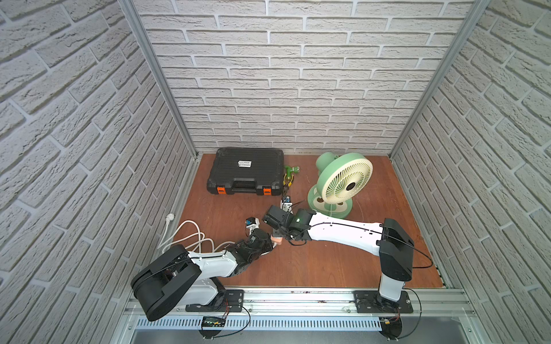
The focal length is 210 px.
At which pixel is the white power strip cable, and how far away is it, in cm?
(169, 218), 98.7 cm
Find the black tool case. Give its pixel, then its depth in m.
(250, 170), 1.059 m
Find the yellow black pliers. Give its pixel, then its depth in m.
(286, 186), 1.071 m
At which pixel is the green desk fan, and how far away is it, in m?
(340, 180), 0.769 m
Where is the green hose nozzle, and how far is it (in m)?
(295, 170), 1.117 m
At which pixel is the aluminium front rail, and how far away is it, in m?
(301, 316), 0.725 m
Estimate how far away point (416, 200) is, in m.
1.050
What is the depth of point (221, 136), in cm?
117.1
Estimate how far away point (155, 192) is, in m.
0.890
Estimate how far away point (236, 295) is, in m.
0.763
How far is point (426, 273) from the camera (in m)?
0.826
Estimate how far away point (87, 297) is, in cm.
59.2
